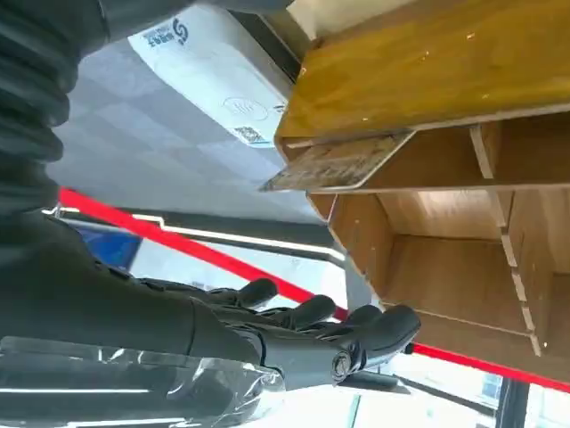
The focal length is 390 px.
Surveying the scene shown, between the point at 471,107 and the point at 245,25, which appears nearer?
the point at 471,107

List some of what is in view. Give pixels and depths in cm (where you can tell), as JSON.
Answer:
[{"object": "tray", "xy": [510, 71]}, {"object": "worn card", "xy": [337, 165], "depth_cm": 15.1}]

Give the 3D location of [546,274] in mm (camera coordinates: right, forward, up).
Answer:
(149, 205, -34)

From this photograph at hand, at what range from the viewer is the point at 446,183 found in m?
0.158

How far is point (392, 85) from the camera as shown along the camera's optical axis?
0.523 feet

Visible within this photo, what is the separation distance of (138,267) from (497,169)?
5.318 meters

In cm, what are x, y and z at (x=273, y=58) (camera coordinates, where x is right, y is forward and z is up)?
(-0.6, 22.4, 9.0)

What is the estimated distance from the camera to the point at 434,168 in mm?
167

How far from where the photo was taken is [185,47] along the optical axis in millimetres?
216

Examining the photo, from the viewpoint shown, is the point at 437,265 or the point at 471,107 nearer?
the point at 471,107

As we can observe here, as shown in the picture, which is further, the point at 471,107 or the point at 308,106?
the point at 308,106

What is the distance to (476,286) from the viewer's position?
22.6cm

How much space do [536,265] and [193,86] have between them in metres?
0.224

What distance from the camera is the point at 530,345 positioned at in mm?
217

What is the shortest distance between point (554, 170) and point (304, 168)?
95 millimetres

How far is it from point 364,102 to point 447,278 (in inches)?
5.38

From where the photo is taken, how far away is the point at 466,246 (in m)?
0.243

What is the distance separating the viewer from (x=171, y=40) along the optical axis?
21.5 cm
